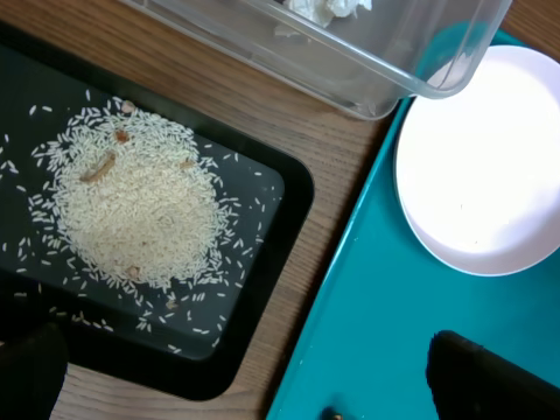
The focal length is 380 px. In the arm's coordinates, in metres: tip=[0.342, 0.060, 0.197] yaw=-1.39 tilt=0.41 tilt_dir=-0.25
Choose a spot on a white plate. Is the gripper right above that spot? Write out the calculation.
White plate: pixel (497, 156)
Spot straight below the gripper: (201, 232)
Gap right in the image ~ 0.254 m
Gap up in the image ~ 0.060 m
Image right, in the arm's axes = (cos(yaw), sin(yaw)) = (cos(-1.39), sin(-1.39)) = (0.180, -0.984)
Image up, in the arm's axes = (-sin(yaw), cos(yaw)) = (0.984, 0.180)
Move = gap right * image right + gap up * image up = 0.254 * (0.180, -0.984) + 0.060 * (0.984, 0.180) = (0.105, -0.239) m
New position = tip + move = (0.342, 0.060) + (0.105, -0.239) = (0.447, -0.179) m
Length of the move = sqrt(0.105**2 + (-0.239)**2) = 0.261 m
Lined up (within 0.02 m)? 0.261 >= 0.02, so no
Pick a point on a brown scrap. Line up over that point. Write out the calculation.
Brown scrap: pixel (92, 175)
Spot straight below the gripper: (201, 232)
Gap right in the image ~ -0.077 m
Gap up in the image ~ 0.041 m
Image right, in the arm's axes = (cos(yaw), sin(yaw)) = (cos(-1.39), sin(-1.39)) = (0.180, -0.984)
Image up, in the arm's axes = (-sin(yaw), cos(yaw)) = (0.984, 0.180)
Move = gap right * image right + gap up * image up = -0.077 * (0.180, -0.984) + 0.041 * (0.984, 0.180) = (0.026, 0.083) m
New position = tip + move = (0.342, 0.060) + (0.026, 0.083) = (0.368, 0.143) m
Length of the move = sqrt(0.026**2 + 0.083**2) = 0.087 m
Lined up before moving (within 0.02 m)? 0.087 >= 0.02, so no
